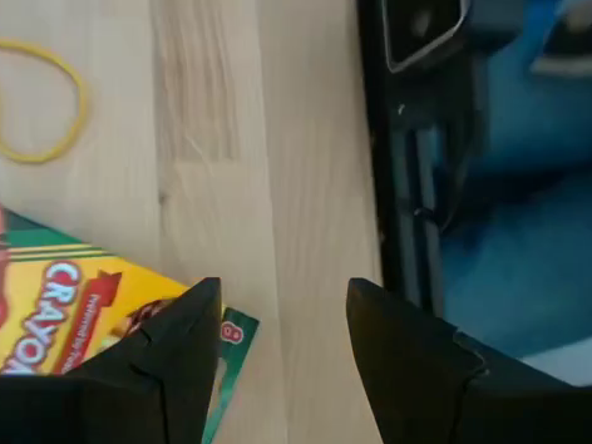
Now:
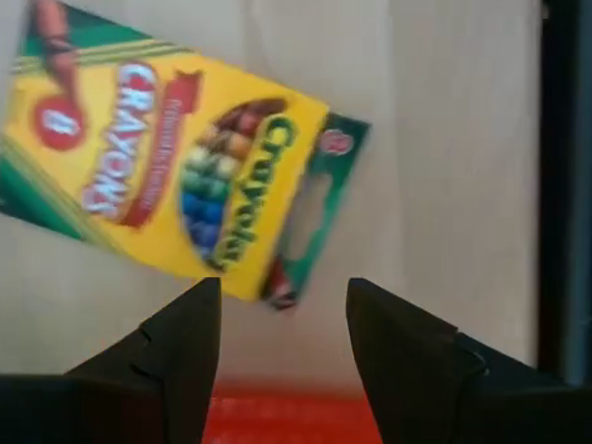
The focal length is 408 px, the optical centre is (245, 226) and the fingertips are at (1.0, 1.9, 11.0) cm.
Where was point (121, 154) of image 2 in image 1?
[36, 342]
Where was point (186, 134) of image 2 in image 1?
[102, 325]
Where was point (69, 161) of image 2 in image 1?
out of view
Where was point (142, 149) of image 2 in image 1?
[58, 337]
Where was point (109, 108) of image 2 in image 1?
[33, 299]
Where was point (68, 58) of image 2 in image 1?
[1, 255]
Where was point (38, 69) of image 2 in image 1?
out of view
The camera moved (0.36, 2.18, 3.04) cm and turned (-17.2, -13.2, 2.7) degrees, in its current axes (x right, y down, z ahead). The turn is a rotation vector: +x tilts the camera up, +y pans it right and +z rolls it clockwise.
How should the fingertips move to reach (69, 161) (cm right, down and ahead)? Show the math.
Match in image 1: out of view, so can't triangulate
Depth by eye ~ 13.5 cm
Right of the camera = (x - centre x) * depth / focal length = (69 - 245) * 13.5 / 408 = -5.8 cm
Down from the camera = (y - centre y) * depth / focal length = (161 - 226) * 13.5 / 408 = -2.2 cm
Offset = (right, down, depth) - fingertips = (-5.8, -2.2, 13.5) - (1.0, 1.9, 11.0) = (-6.8, -4.1, 2.5) cm
Would closing now pinch that exact spot? no
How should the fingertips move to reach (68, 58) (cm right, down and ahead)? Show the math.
Match in image 1: (1, 255)
Lens distortion: small
With the camera's turn undone = (1, 255) rotated by (17.2, 13.2, -2.7) degrees = (111, 142)
Parallax in y = 142 - 58 = 84 px
Pixels from centre = 142 - 226 = -84 px
Depth = (focal length * move down - pixels from centre * move ahead) / parallax = (408 * 2.18 - (-84) * 3.04) / 84 = (889.44 - (-255.36)) / 84 = 1144.8 / 84 = 13.6 cm
Right of the camera = (x - centre x) * depth / focal length = (68 - 245) * 13.6 / 408 = -5.9 cm
Down from the camera = (y - centre y) * depth / focal length = (58 - 226) * 13.6 / 408 = -5.6 cm
Offset = (right, down, depth) - fingertips = (-5.9, -5.6, 13.6) - (1.0, 1.9, 11.0) = (-6.9, -7.5, 2.6) cm
Would closing now pinch that exact spot? no
